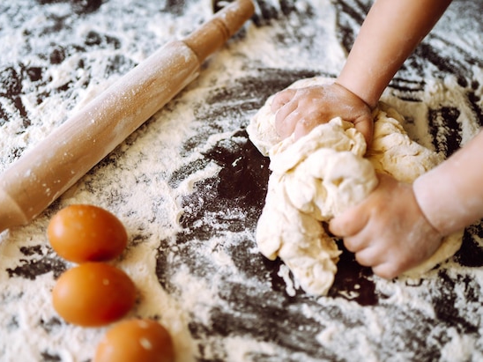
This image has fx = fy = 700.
how wide would u say the kneaded dough is
Options: 0.443 metres | 0.724 metres | 0.165 metres | 0.270 metres
0.165 metres
How far into the scene is the kneaded dough, counting from the camera?
Options: 0.230 metres | 1.049 metres | 0.491 metres
0.491 metres
